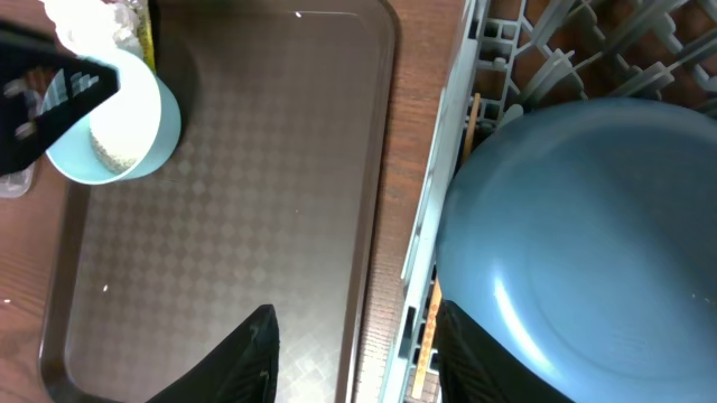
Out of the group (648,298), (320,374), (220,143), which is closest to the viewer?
(648,298)

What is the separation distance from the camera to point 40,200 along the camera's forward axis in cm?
36.9

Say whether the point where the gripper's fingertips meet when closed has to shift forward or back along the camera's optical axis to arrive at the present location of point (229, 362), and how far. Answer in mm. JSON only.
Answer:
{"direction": "back", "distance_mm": 31}

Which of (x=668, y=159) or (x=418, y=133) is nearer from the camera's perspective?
(x=668, y=159)

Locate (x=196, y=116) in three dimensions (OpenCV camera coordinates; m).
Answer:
(-0.151, -0.079, 0.347)

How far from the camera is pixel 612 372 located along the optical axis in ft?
0.610

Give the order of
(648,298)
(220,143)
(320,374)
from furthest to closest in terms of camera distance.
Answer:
(220,143)
(320,374)
(648,298)

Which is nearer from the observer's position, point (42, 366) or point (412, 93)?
point (412, 93)

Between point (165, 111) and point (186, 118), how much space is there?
3.7 cm

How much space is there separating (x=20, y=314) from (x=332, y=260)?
32.6 cm

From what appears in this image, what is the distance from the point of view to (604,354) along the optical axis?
0.186m

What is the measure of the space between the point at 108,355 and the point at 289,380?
18.1 centimetres

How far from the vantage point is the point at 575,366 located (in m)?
0.189

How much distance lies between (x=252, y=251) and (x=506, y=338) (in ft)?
0.718

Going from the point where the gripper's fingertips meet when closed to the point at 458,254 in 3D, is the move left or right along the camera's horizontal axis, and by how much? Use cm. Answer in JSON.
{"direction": "right", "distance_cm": 6.1}

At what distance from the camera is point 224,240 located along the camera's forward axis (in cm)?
33.2

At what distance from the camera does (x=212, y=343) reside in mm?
326

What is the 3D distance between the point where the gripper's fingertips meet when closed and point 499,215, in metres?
0.134

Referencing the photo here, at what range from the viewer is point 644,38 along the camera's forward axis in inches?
11.07

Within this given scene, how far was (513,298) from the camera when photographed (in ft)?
0.638

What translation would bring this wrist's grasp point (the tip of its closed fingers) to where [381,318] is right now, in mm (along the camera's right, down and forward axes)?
(22, 65, 210)

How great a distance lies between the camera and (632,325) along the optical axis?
0.183 meters

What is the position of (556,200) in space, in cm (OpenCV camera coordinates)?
(10.7, 0.1, 19.3)

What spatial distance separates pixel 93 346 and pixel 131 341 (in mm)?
42

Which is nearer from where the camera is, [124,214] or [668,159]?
[668,159]

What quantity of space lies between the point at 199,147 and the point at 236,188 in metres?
0.056

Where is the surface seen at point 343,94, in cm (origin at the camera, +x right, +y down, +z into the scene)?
(-1.0, -9.4, 32.4)
